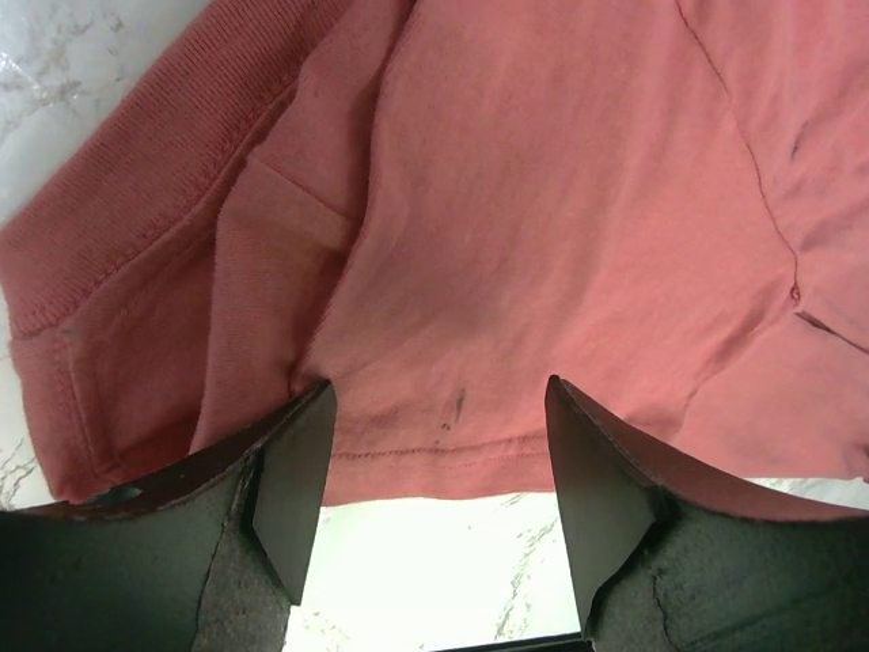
does the gripper's pointing line pass within 0.8 inches of the pink cloth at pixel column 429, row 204
Answer in JSON.
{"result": false}

How much approach distance remains between the fingertips and the pink cloth? Use inches. Answer in JSON.
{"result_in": 1}

